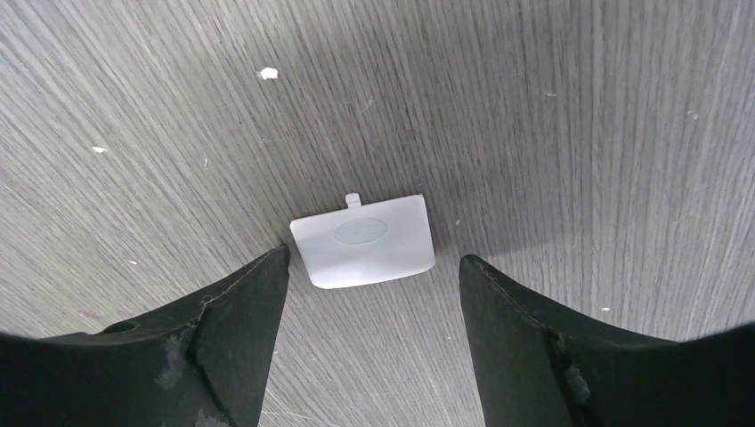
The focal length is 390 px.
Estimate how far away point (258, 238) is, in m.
0.146
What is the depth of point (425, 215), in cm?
13.8
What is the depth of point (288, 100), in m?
0.115
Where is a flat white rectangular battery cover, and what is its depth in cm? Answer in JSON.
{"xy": [363, 236], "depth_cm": 14.1}
